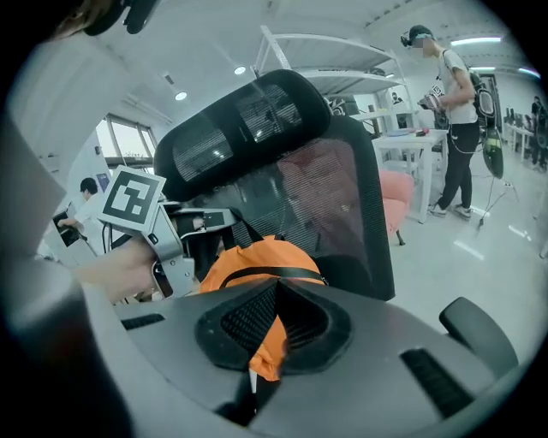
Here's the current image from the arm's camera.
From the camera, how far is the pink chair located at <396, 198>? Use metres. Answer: 0.637 metres
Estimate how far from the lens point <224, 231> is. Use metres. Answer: 0.192 metres
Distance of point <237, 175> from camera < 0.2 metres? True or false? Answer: false
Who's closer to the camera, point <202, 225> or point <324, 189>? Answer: point <202, 225>
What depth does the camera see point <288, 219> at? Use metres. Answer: 0.286 metres
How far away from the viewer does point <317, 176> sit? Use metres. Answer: 0.262 metres
